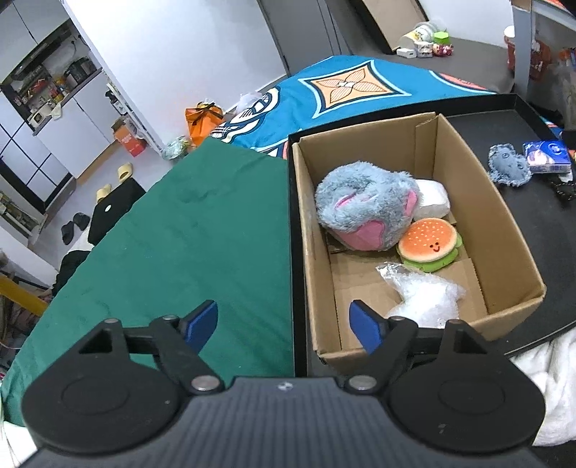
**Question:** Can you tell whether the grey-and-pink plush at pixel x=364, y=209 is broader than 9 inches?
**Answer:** no

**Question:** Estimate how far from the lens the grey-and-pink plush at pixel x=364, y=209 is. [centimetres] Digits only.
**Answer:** 21

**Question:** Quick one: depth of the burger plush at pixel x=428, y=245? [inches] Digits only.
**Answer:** 8

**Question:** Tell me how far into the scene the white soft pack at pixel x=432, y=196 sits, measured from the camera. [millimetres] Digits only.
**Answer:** 225

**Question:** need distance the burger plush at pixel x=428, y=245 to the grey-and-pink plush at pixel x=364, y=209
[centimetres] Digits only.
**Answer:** 7

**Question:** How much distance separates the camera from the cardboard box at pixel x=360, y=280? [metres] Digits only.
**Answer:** 0.25

